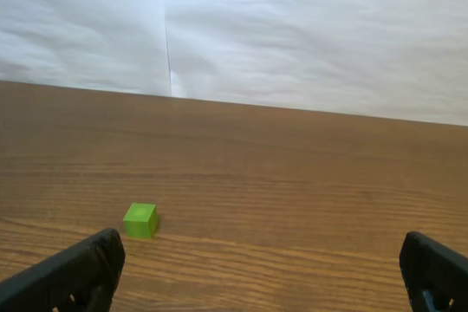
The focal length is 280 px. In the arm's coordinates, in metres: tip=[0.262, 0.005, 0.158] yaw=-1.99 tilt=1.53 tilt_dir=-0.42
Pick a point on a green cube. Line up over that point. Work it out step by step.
Green cube: at (141, 220)
Going straight down, the gripper lands: below the picture
Gap right in the picture ≈ -0.118 m
Gap up in the picture ≈ 0.149 m
Picture right, in the arm's axes = (cos(yaw), sin(yaw)) = (cos(-1.99), sin(-1.99)) = (-0.407, -0.913)
Picture up, in the arm's axes = (-sin(yaw), cos(yaw)) = (0.913, -0.407)
Move = gap right × picture right + gap up × picture up = -0.118 × (-0.407, -0.913) + 0.149 × (0.913, -0.407) = (0.184, 0.047) m
Target = tip + move = (0.262, 0.005) + (0.184, 0.047) = (0.446, 0.052) m
Distance to move = √(0.184² + 0.047²) = 0.190 m
Lined up to begin with (within 0.02 m)? 0.190 ≥ 0.02, so no
